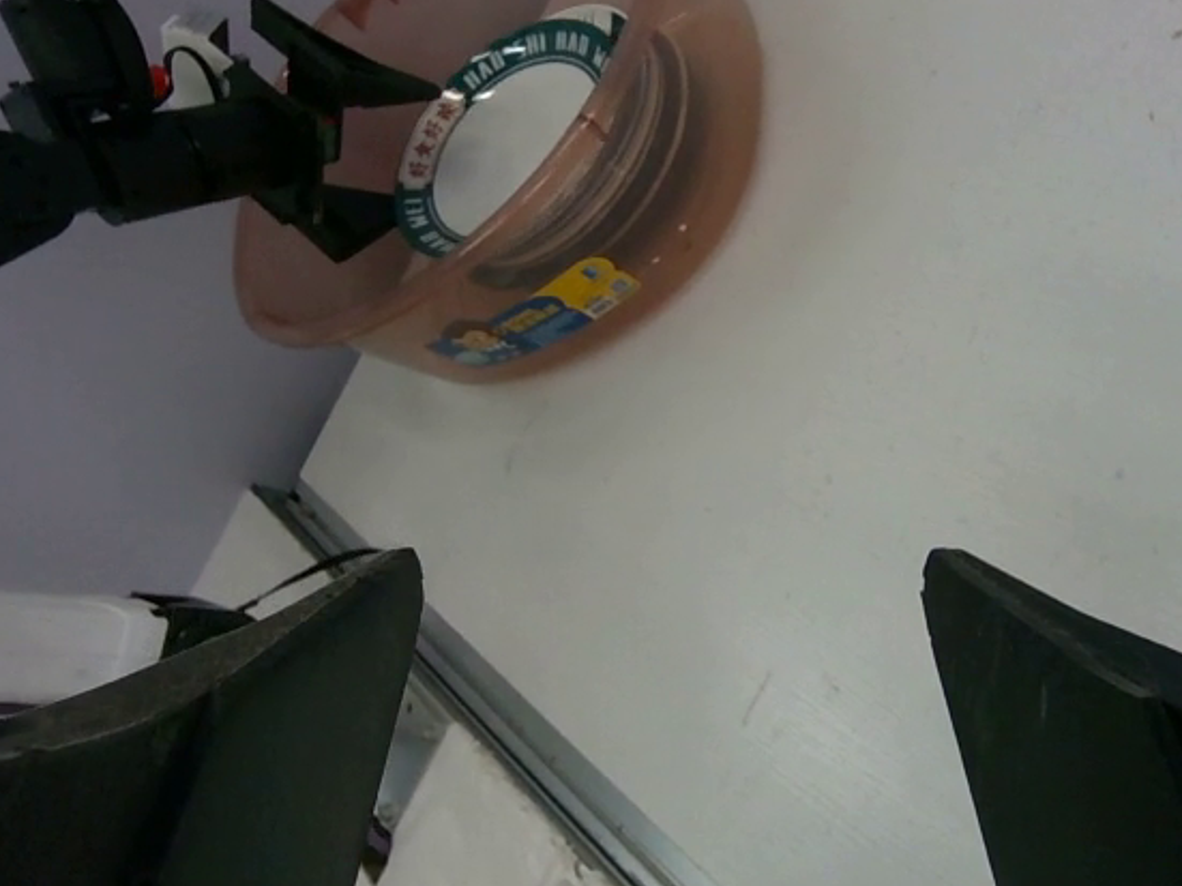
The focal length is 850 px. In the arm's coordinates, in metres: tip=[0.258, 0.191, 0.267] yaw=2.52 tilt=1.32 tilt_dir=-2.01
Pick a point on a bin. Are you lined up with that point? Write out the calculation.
Bin: pixel (670, 200)
Going straight down, the gripper lands at: (1049, 711)
Gap right in the image ≈ -0.146 m
Gap up in the image ≈ 0.296 m
Image right, in the arm's axes = (cos(yaw), sin(yaw)) = (cos(2.52), sin(2.52)) = (-0.813, 0.582)
Image up, in the arm's axes = (-sin(yaw), cos(yaw)) = (-0.582, -0.813)
Move = gap right · image right + gap up · image up = -0.146 · (-0.813, 0.582) + 0.296 · (-0.582, -0.813) = (-0.054, -0.326) m
New position = tip + move = (0.258, 0.191) + (-0.054, -0.326) = (0.204, -0.135) m
Length of the move = √((-0.054)² + (-0.326)²) = 0.330 m
Lined up (within 0.02 m)? 0.330 ≥ 0.02, so no
